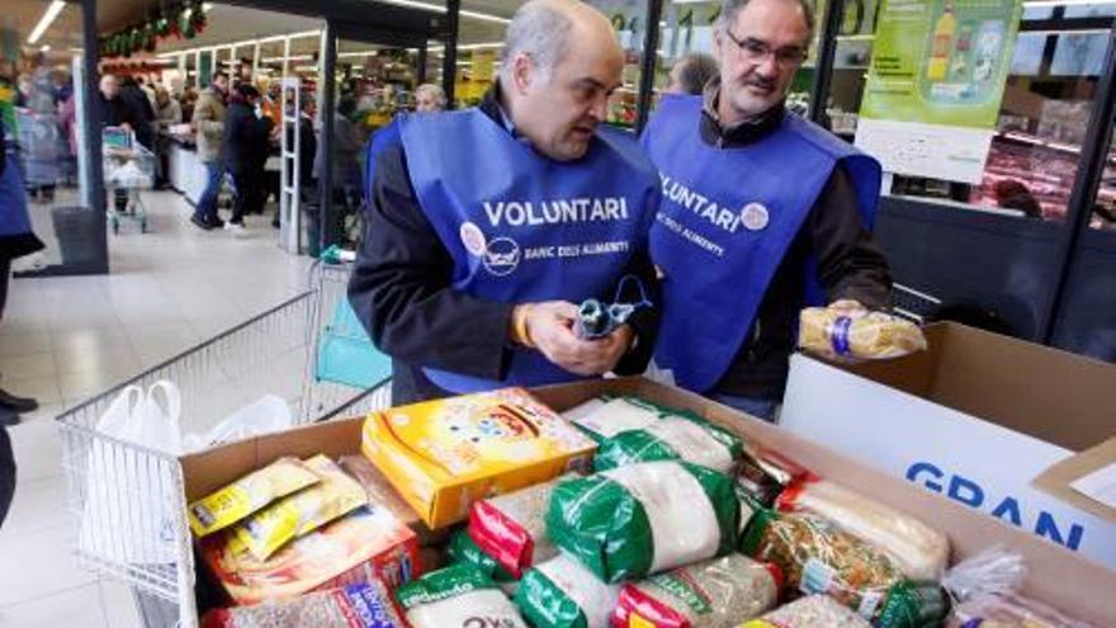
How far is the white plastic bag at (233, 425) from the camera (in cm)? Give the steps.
Edges: (184, 439), (293, 412)
True span: about 23.6 cm
Apparent span = sqrt((293 - 184)^2 + (439 - 412)^2) = 112 px
Focal length: about 790 px
Depth = focal length * true span / apparent span = 790 * 23.6 / 112 = 166.5 cm
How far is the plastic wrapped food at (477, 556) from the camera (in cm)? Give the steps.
Edges: (450, 535), (512, 594)
True span: about 9.0 cm
Apparent span = sqrt((512 - 450)^2 + (594 - 535)^2) = 86 px
Depth = focal length * true span / apparent span = 790 * 9.0 / 86 = 82.7 cm
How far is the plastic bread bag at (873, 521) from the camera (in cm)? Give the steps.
Edges: (789, 484), (947, 566)
True span: about 20.9 cm
Apparent span = sqrt((947 - 789)^2 + (566 - 484)^2) = 178 px
Depth = focal length * true span / apparent span = 790 * 20.9 / 178 = 92.8 cm
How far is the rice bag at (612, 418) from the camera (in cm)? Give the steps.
Edges: (562, 414), (662, 410)
True span: about 13.8 cm
Apparent span = sqrt((662 - 562)^2 + (414 - 410)^2) = 100 px
Depth = focal length * true span / apparent span = 790 * 13.8 / 100 = 109.0 cm
